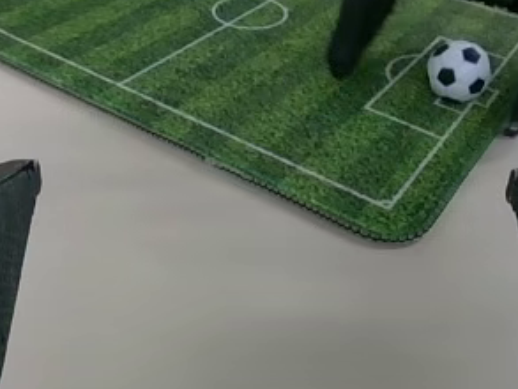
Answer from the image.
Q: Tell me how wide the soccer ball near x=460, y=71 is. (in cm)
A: 2.2 cm
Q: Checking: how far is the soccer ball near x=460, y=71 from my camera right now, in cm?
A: 25.1 cm
